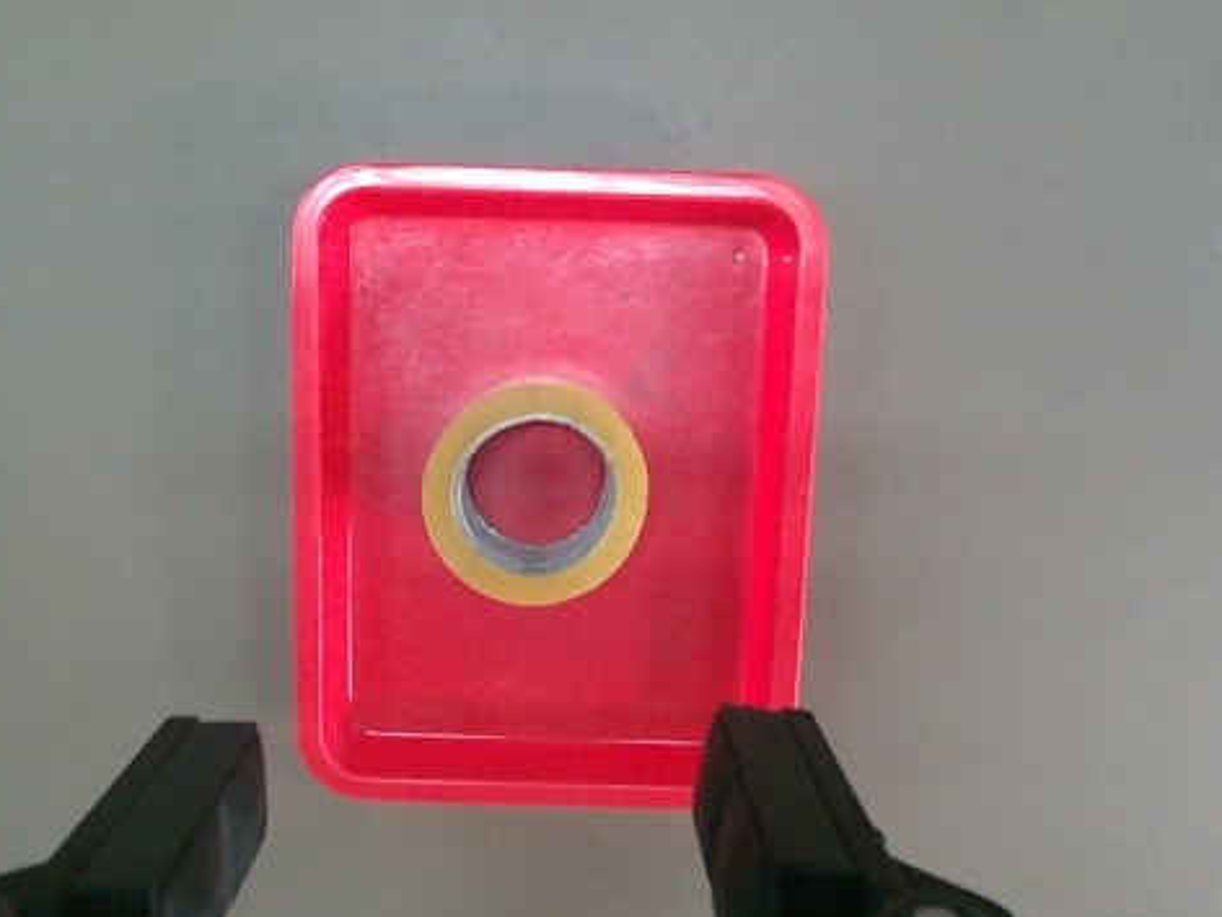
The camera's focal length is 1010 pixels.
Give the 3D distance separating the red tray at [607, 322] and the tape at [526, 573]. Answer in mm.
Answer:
approximately 138 mm
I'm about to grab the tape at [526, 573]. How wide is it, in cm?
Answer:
approximately 11.2 cm
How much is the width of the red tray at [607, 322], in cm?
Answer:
approximately 26.5 cm
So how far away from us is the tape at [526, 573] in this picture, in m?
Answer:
approximately 0.505 m
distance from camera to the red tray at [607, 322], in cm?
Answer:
approximately 53.3 cm
